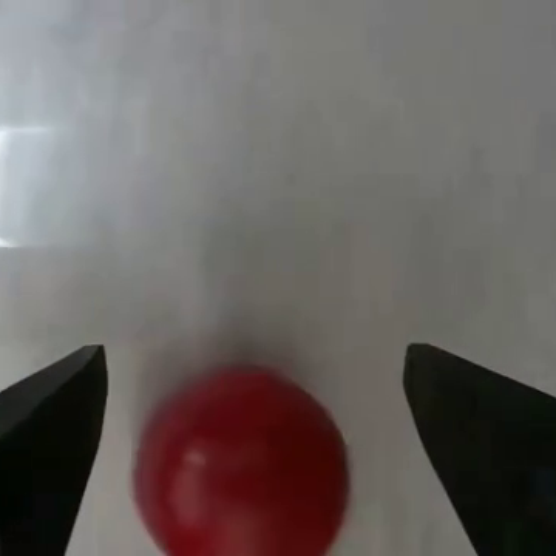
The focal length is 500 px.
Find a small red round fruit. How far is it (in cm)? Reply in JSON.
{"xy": [240, 462], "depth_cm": 14.8}
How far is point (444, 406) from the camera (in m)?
0.091
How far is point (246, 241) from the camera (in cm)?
19.7
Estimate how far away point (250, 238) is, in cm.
19.7
